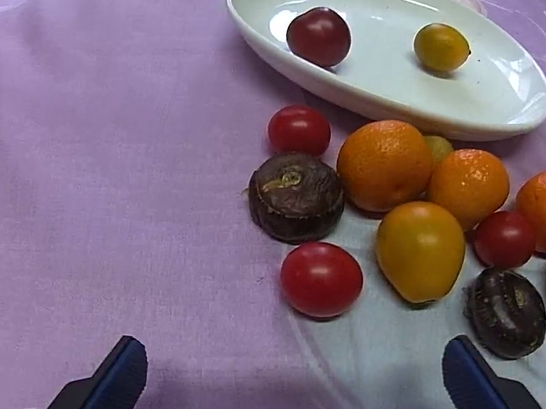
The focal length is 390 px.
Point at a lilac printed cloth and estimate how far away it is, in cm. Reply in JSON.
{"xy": [29, 197], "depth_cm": 16.3}
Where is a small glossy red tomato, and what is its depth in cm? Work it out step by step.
Location: (322, 277)
Endpoints: (283, 261), (356, 298)
Span in the image = sqrt((356 - 283)**2 + (298 - 261)**2) = 82 px
True span ~ 3.0 cm
Depth = focal length * true span / span in the image = 390 * 3.0 / 82 = 14.3 cm
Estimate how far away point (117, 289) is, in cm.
14.6
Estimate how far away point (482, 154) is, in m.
0.166
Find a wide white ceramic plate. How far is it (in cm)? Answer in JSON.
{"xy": [498, 94], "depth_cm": 26.7}
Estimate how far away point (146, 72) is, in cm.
22.7
